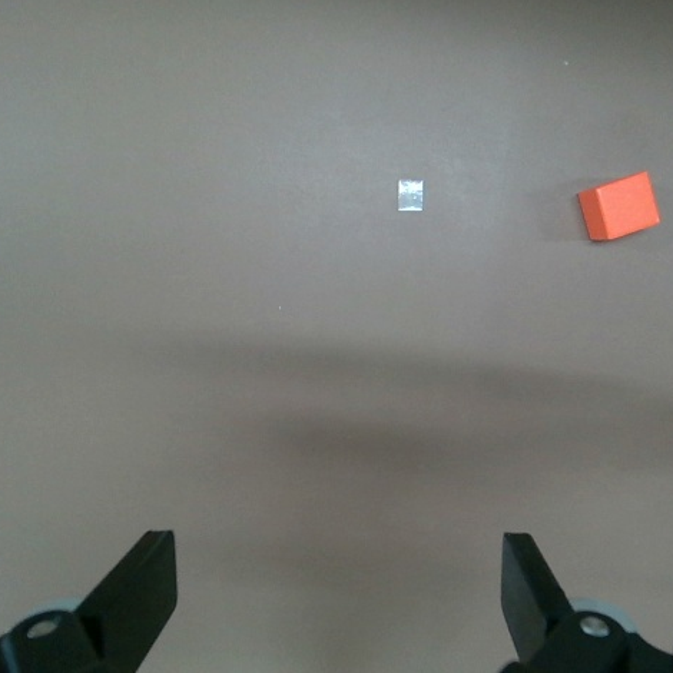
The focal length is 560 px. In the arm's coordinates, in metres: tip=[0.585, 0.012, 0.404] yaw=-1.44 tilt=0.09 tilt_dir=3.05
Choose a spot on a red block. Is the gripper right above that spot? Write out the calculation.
Red block: pixel (617, 208)
Going straight down, the gripper lands at: (373, 325)
Offset right in the picture ≈ 0.226 m
Offset up in the picture ≈ 0.110 m
Picture right, in the arm's axes = (cos(yaw), sin(yaw)) = (cos(-1.44), sin(-1.44)) = (0.130, -0.991)
Picture up, in the arm's axes = (-sin(yaw), cos(yaw)) = (0.991, 0.130)
Move = offset right * picture right + offset up * picture up = 0.226 * (0.130, -0.991) + 0.110 * (0.991, 0.130) = (0.138, -0.210) m
Goal = tip + move = (0.585, 0.012) + (0.138, -0.210) = (0.723, -0.198) m
Length of the move = sqrt(0.138^2 + (-0.210)^2) = 0.251 m
Lined up (within 0.02 m)? 0.251 >= 0.02, so no
